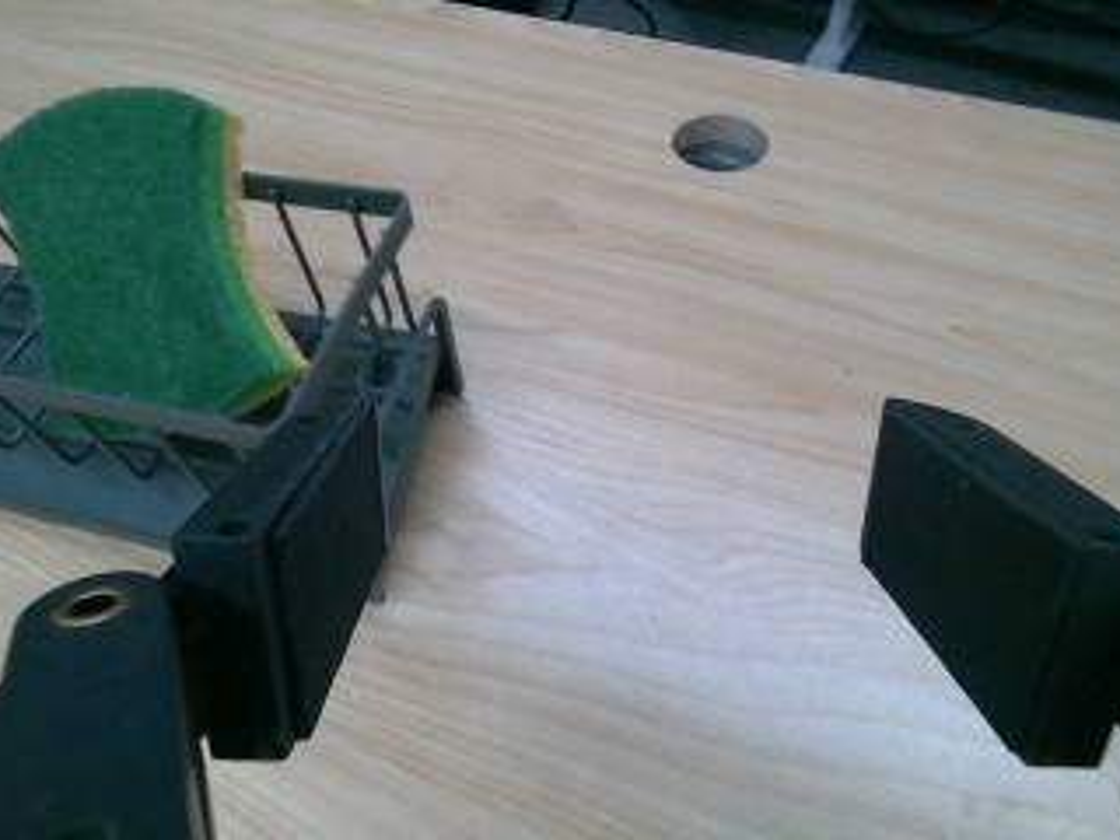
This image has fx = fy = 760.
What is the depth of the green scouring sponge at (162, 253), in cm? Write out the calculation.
True size ~ 6.5 cm
Opposite edges: (35, 288), (242, 232)
Apparent size = sqrt((242 - 35)**2 + (288 - 232)**2) = 214 px
Depth = focal length * true size / apparent size = 760 * 6.5 / 214 = 23.1 cm
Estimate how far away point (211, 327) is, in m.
0.21
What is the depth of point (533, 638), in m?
0.25
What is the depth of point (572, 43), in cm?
45.8
